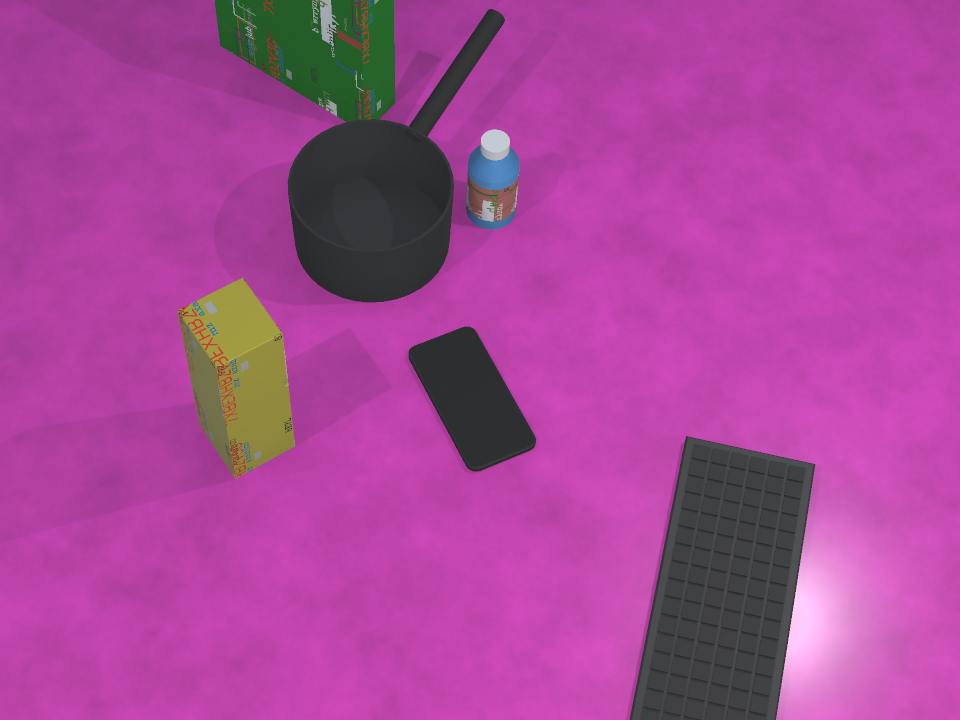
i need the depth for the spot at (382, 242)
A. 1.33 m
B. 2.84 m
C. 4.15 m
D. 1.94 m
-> D
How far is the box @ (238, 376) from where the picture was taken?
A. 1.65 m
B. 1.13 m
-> A
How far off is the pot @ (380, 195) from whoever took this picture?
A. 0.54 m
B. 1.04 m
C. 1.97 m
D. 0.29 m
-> C
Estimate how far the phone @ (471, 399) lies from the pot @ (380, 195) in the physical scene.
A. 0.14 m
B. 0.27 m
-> B
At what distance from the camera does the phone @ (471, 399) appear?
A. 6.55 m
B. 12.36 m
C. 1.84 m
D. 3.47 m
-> C
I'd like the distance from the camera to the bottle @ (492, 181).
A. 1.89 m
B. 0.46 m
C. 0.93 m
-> A
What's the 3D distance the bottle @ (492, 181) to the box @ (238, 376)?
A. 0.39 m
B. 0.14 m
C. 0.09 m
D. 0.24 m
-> A
